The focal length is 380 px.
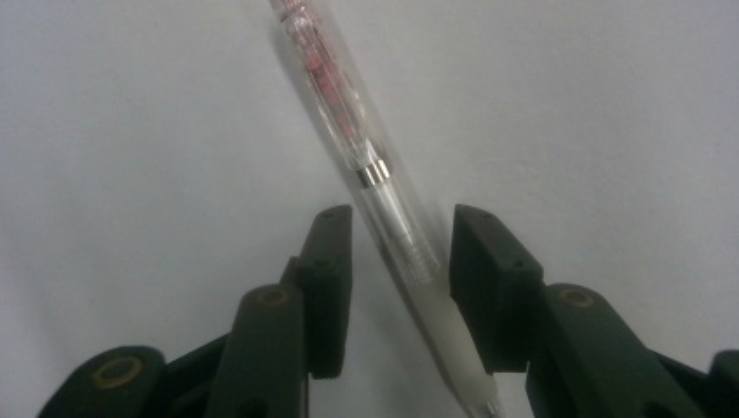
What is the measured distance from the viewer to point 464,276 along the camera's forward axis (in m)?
0.09

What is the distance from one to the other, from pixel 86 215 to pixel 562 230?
143 mm

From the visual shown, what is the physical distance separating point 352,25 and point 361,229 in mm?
62

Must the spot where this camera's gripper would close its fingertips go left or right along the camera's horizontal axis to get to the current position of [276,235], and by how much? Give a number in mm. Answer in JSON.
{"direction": "left", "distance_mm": 36}

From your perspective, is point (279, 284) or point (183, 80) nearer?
point (279, 284)

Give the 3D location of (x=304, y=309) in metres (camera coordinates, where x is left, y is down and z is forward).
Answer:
(0.011, 0.018, 0.067)

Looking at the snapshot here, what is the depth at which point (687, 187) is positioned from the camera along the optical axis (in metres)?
0.12

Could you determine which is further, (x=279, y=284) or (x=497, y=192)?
(x=497, y=192)

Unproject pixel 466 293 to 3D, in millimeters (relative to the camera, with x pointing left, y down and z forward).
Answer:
(-21, 19, 84)

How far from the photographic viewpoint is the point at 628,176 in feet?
0.40

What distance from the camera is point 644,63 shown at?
121mm

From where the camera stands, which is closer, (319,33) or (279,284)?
(279,284)

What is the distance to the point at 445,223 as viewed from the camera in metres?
0.12

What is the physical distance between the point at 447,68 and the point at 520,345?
82 millimetres

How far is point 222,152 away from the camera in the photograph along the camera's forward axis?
111 mm

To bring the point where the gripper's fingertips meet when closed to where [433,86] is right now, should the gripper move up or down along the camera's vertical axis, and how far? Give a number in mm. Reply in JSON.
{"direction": "up", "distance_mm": 44}

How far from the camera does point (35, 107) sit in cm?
10.7

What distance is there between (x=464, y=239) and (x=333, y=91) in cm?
5.8

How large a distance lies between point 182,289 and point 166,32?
0.248 ft

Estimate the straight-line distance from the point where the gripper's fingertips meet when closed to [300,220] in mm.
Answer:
29

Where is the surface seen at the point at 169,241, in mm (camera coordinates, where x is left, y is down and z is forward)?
(58, 9, 110)

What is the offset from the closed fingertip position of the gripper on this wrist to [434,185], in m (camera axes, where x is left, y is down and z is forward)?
(-0.011, -0.014, 0.004)

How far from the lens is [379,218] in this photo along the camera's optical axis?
0.11 m

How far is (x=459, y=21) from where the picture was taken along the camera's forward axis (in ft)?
0.38

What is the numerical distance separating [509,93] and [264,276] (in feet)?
0.31
